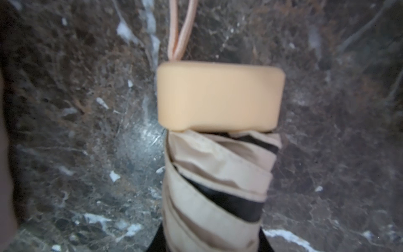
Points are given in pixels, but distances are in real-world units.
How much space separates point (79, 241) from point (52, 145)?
82mm

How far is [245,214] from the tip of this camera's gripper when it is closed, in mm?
49

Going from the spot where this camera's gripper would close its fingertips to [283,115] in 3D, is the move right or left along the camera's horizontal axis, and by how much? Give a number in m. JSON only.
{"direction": "right", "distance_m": 0.046}

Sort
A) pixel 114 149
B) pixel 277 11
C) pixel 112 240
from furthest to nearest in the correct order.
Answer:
1. pixel 112 240
2. pixel 114 149
3. pixel 277 11

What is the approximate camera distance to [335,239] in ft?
0.38

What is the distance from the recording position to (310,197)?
0.341 ft

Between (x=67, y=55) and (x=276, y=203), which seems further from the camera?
(x=276, y=203)

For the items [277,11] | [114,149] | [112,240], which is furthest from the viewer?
[112,240]

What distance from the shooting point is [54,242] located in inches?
4.60

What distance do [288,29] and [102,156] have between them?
0.13 metres

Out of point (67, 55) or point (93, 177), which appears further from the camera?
point (93, 177)

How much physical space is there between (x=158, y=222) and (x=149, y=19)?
12.7cm

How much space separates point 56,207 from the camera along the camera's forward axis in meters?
0.11

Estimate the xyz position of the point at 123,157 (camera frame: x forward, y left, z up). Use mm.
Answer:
(94, 51, -19)

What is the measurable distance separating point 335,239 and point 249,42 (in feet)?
0.53

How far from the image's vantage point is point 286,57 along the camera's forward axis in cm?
7.7

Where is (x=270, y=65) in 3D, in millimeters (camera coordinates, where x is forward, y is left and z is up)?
(78, -39, 32)

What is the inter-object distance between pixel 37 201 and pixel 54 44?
0.11m

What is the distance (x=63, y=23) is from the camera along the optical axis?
0.07 metres

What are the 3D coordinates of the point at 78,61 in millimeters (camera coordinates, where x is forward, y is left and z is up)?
(77, 67, 33)

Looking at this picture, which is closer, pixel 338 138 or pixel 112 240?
pixel 338 138

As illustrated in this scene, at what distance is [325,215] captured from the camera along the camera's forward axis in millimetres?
109

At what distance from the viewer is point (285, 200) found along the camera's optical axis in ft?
0.34

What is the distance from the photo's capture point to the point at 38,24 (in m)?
0.07

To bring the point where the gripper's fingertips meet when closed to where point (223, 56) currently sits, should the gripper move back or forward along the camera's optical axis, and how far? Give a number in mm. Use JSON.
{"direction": "back", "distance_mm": 18}

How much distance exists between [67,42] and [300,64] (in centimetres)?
12.6

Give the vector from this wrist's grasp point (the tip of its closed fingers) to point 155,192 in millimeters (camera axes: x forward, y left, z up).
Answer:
(8, 38, 6)
